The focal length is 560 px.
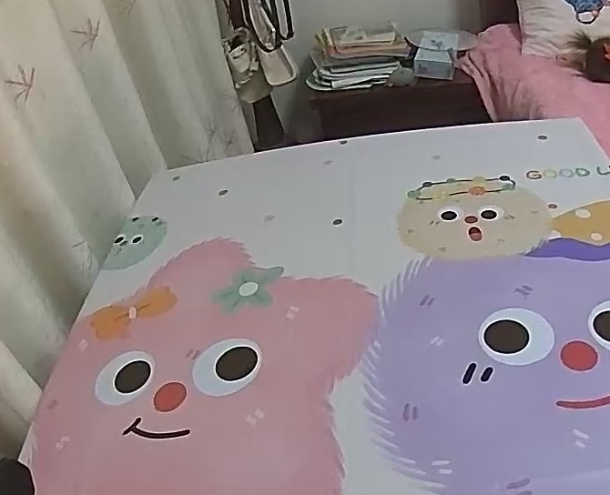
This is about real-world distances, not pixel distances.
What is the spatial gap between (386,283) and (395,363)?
106mm

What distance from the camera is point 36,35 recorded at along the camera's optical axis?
65.0 centimetres

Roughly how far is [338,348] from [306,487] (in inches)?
5.57

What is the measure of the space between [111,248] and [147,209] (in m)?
0.090

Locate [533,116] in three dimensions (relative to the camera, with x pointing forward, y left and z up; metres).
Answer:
(1.122, -0.478, 0.296)

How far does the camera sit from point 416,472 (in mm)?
381

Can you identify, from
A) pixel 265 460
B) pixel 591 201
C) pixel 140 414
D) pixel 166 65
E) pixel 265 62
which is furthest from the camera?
pixel 265 62

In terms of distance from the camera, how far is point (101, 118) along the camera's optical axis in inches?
32.12

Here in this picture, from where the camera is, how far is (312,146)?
0.836 meters

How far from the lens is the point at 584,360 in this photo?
42.0 centimetres

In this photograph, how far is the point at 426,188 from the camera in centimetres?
67.9

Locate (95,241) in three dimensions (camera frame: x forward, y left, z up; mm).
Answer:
(756, 293, 17)

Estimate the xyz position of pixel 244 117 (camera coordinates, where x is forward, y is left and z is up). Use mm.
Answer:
(1516, 167, 358)

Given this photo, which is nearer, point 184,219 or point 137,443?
point 137,443

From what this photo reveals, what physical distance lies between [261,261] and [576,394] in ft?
1.213

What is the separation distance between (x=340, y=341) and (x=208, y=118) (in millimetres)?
878

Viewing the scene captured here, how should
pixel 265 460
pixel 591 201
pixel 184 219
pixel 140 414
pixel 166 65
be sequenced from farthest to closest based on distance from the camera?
pixel 166 65 > pixel 184 219 > pixel 591 201 > pixel 140 414 > pixel 265 460

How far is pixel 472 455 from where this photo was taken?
0.380 m

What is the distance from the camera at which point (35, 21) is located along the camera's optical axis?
0.645 metres

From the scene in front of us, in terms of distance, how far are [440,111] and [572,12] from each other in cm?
45.8

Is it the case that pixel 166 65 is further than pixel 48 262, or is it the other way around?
pixel 166 65

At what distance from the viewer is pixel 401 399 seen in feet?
1.436

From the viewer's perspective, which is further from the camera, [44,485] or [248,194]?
[248,194]
